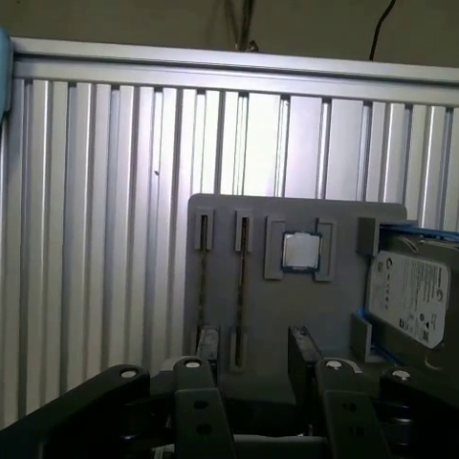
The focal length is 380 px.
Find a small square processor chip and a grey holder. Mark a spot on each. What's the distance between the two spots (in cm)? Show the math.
Small square processor chip: pixel (301, 251), depth ~ 34.4 cm
Grey holder: pixel (340, 215), depth ~ 35.3 cm
Gap across the image ~ 5.0 cm
Depth gap = 35.3 - 34.4 = 0.9 cm
Total distance = sqrt(gap across the image**2 + depth gap**2) = sqrt(5.0**2 + 0.9**2) = 5.1 cm
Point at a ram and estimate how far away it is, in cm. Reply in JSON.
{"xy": [242, 286], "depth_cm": 35.3}
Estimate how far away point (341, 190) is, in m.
0.359
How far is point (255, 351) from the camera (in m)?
0.360
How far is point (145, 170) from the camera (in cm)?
35.6
